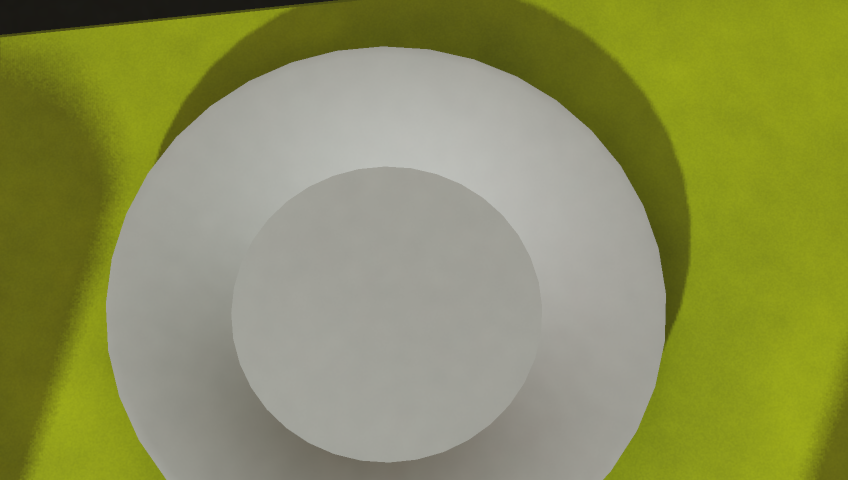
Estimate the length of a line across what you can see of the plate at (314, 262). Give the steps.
True size ≈ 17.1 cm
Opposite edges: (111, 262), (660, 262)
Apparent size = 660 - 111 = 549 px
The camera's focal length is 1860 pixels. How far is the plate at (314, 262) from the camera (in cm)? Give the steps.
Depth = focal length × true size / apparent size = 1860 × 17.1 / 549 = 57.9 cm
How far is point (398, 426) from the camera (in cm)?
57.1
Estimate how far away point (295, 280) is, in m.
0.59
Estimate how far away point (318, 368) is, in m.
0.58
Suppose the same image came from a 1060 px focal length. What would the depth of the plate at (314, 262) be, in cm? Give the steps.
Depth = focal length × true size / apparent size = 1060 × 17.1 / 549 = 33.0 cm
